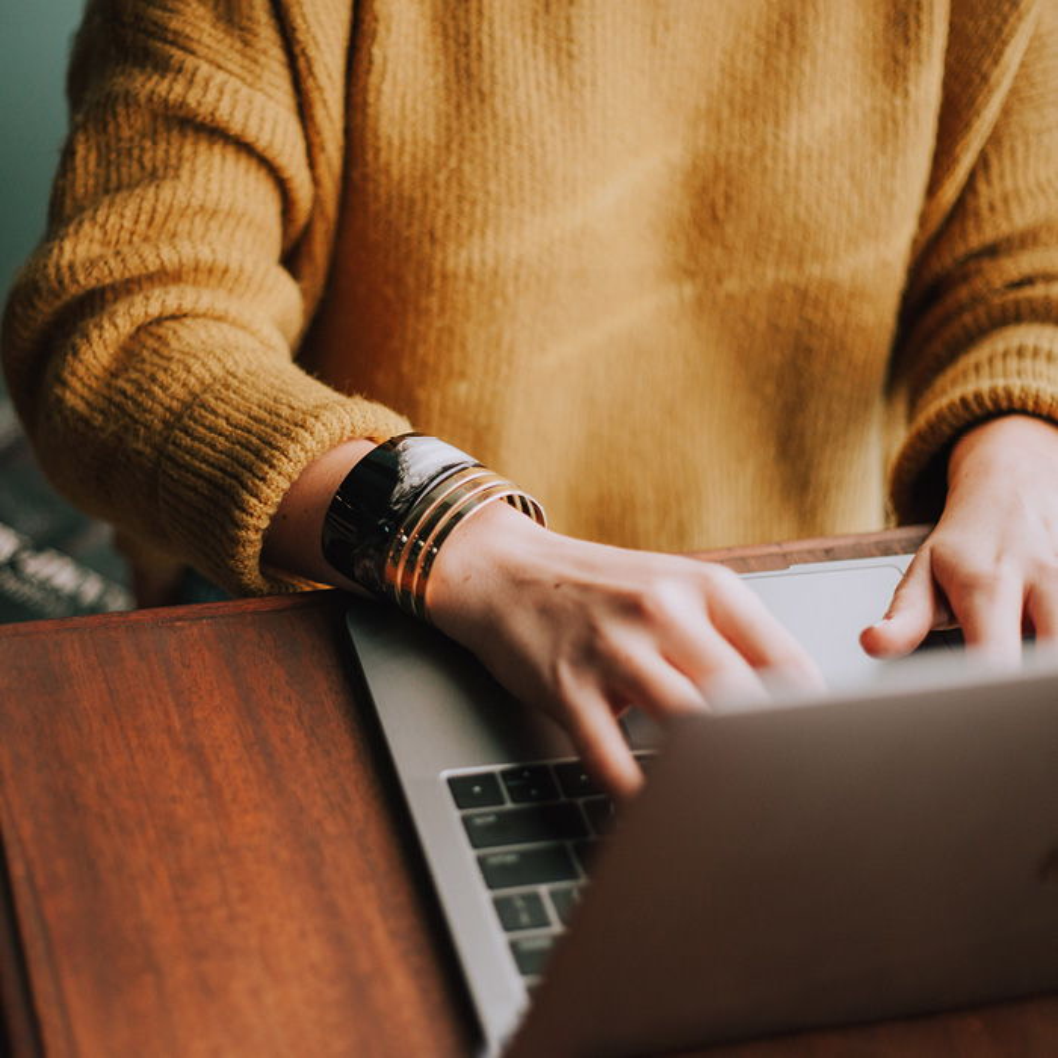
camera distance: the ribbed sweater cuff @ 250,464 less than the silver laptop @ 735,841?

No.

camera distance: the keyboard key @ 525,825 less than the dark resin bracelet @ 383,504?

Yes.

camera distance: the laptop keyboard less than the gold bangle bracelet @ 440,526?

Yes.

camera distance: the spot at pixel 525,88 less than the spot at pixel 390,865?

No.

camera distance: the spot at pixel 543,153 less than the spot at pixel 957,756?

No.

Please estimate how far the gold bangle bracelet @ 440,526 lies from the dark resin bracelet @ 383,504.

1.1 in.

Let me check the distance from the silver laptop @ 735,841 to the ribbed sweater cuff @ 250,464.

12.2 in.

